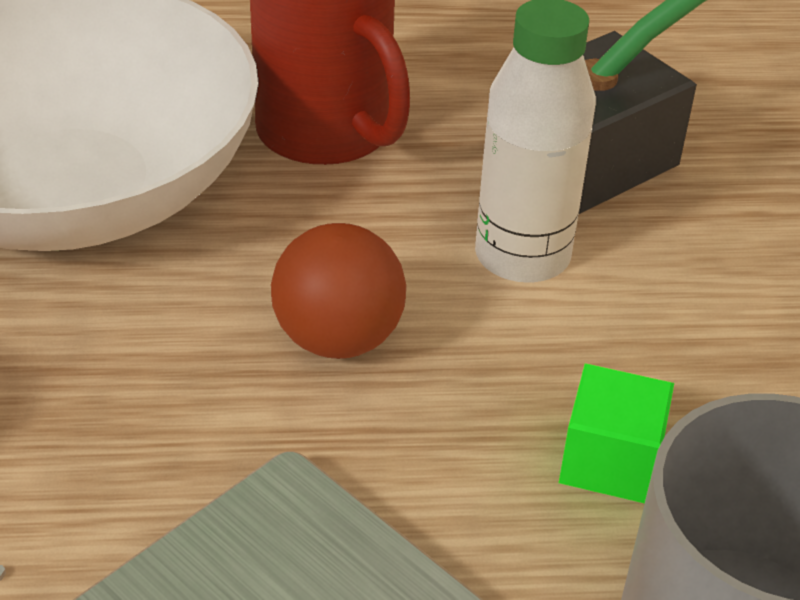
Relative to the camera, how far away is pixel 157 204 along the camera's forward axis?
0.590 meters

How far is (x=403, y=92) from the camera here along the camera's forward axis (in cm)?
63.1

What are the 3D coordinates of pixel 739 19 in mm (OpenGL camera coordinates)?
(197, 163, -804)

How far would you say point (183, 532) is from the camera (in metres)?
0.506

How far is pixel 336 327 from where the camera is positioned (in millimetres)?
556

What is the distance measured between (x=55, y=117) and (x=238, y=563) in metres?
0.301

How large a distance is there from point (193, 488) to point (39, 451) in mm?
65

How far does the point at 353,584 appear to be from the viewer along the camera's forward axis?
49.1cm

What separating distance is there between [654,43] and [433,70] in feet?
0.427

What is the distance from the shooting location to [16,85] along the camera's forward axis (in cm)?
70.3

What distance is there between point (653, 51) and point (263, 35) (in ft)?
0.789

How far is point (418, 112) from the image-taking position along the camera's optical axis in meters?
0.725

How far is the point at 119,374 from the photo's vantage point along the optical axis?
579 mm

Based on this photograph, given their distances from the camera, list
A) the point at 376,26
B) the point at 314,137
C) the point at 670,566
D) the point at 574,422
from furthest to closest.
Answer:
the point at 314,137 > the point at 376,26 > the point at 574,422 > the point at 670,566

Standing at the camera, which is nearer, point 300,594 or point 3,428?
point 300,594

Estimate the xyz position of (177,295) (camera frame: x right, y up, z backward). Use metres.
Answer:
(-0.099, 0.002, -0.616)
